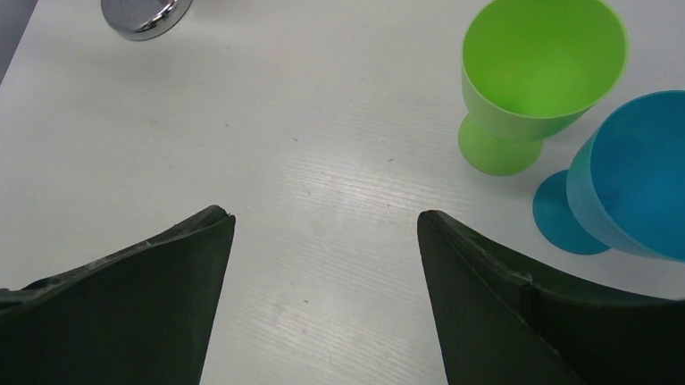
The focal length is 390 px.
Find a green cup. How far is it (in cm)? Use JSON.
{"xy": [545, 46], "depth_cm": 24.7}
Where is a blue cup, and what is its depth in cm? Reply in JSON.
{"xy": [626, 204], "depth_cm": 27.2}
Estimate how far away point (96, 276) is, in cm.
7.7
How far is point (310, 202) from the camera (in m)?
0.407
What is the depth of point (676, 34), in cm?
34.6
